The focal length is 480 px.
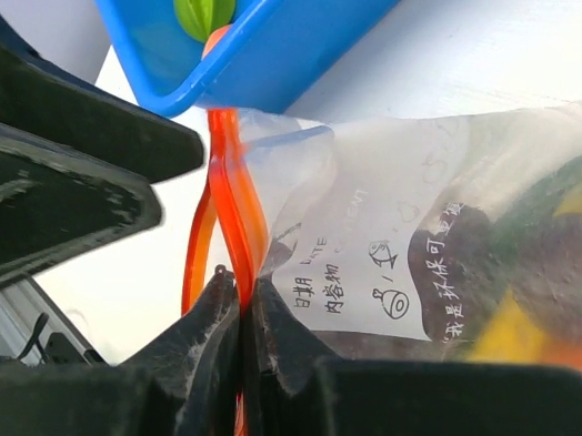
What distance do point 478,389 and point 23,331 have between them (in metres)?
0.699

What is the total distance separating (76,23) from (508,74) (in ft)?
1.755

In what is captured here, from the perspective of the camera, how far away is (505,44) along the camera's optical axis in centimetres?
34.7

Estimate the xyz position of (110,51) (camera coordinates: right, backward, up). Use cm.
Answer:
(-24.2, -62.5, 22.3)

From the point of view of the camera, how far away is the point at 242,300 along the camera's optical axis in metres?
0.119

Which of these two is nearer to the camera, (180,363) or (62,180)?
(180,363)

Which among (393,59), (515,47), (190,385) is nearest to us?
(190,385)

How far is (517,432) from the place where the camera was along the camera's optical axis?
33 millimetres

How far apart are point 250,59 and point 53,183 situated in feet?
0.801

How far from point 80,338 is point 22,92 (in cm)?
44.0

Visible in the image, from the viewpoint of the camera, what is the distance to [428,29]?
381 mm

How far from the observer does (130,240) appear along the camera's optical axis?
530mm

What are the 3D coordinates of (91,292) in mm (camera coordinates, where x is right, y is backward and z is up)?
(-238, -552, -89)

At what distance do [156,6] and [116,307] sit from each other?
0.325m

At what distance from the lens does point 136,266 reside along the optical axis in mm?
516

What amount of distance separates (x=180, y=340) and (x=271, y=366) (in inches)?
0.92

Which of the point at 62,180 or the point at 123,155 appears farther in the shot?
the point at 123,155

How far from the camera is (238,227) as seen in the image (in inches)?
5.01

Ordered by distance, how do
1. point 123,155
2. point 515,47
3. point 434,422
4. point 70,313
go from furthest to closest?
point 70,313 > point 515,47 > point 123,155 > point 434,422

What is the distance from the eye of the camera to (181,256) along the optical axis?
479 mm

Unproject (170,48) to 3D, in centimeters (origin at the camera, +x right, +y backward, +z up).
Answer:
(-11.2, -43.9, 15.8)

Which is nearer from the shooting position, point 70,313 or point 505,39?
point 505,39

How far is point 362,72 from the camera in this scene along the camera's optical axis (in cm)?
40.6
